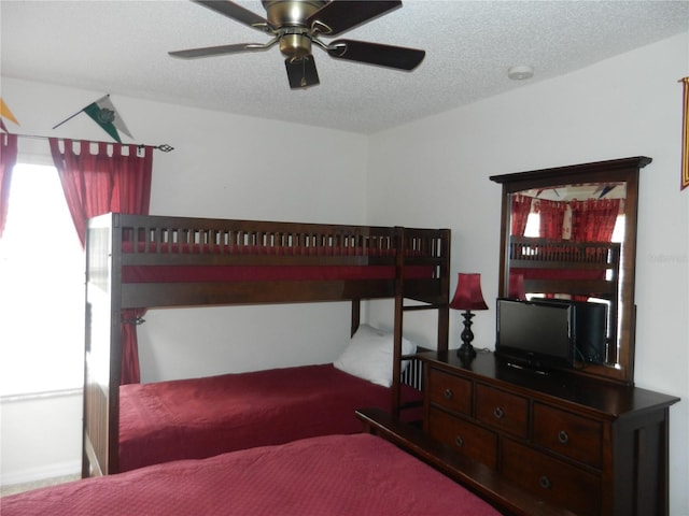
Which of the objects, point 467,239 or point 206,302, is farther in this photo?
point 467,239

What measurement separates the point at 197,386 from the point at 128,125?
1.88 meters

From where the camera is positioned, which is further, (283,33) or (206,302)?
(206,302)

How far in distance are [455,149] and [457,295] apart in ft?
3.59

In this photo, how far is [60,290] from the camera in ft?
10.9

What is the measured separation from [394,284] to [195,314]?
1.59 meters

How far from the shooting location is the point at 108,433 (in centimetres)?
221

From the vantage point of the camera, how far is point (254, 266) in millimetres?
2592

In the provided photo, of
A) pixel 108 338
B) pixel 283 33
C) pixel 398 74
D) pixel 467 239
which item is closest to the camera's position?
pixel 283 33

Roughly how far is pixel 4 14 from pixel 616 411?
3.11 metres

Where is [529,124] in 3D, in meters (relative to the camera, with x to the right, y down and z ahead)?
(1.12, -0.81, 2.95)

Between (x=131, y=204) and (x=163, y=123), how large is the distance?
0.66m

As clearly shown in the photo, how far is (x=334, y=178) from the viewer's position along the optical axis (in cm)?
431

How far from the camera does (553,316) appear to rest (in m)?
2.55

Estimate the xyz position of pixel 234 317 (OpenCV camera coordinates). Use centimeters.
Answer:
(-87, 47, 384)

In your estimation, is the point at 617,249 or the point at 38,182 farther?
the point at 38,182

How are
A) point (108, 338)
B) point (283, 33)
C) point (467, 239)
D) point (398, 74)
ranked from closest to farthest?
point (283, 33)
point (108, 338)
point (398, 74)
point (467, 239)

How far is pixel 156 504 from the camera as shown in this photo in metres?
1.47

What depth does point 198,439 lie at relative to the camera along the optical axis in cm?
252

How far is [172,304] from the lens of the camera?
7.77 feet

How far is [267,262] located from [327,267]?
366 mm

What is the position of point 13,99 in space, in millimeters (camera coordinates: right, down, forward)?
(-2084, -1000, 3072)

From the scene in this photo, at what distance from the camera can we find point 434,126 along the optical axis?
3670 mm
